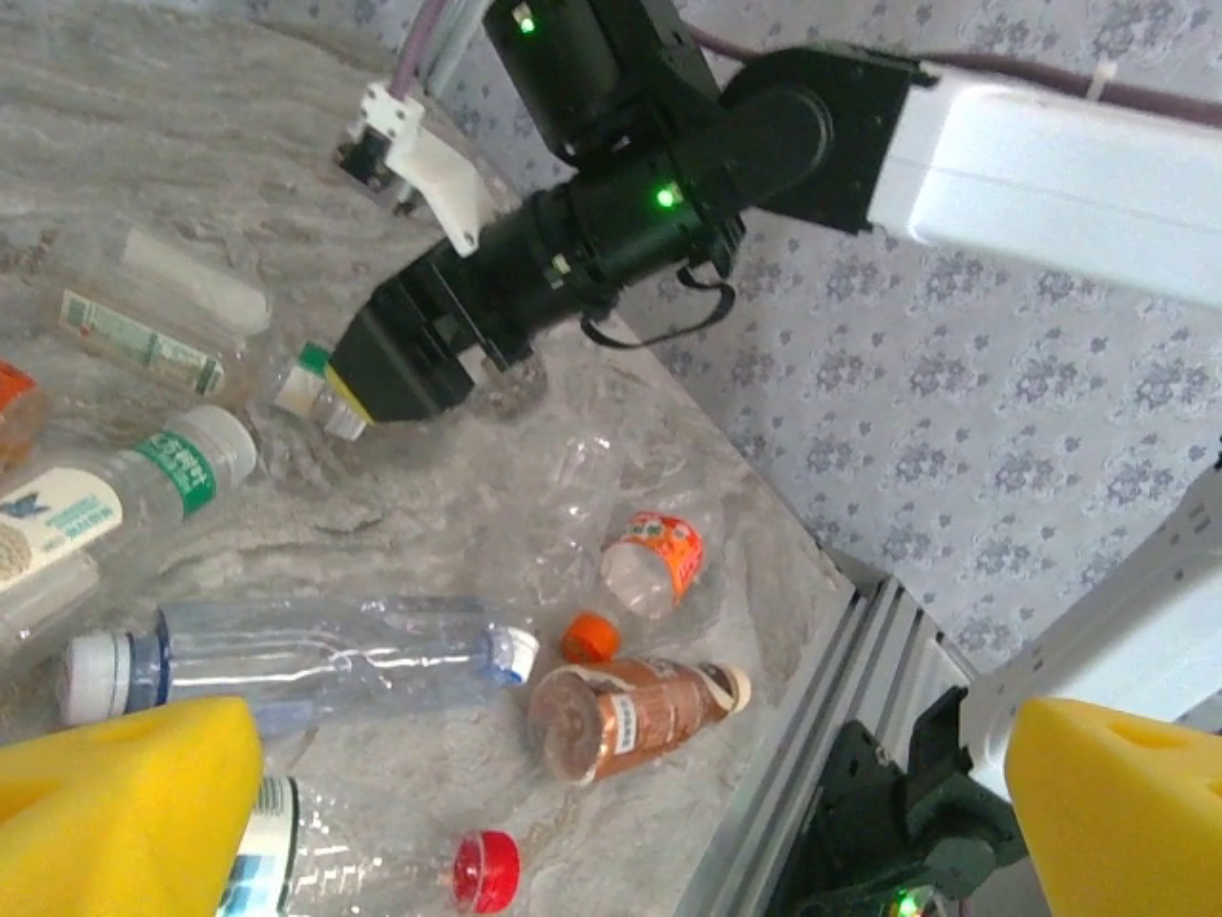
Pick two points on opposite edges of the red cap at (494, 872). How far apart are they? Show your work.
Actual size ≈ 2.8 cm
Edge pixels: (453, 872), (520, 872)
Size in the image = 520 - 453 = 67 px
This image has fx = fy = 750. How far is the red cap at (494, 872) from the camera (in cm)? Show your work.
Depth = focal length * actual size / size in the image = 750 * 2.8 / 67 = 31.3 cm
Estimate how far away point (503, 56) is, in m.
0.304
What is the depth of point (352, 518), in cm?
41.7
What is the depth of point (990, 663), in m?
0.739
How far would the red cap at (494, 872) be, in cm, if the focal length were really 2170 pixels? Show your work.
Depth = focal length * actual size / size in the image = 2170 * 2.8 / 67 = 90.7 cm
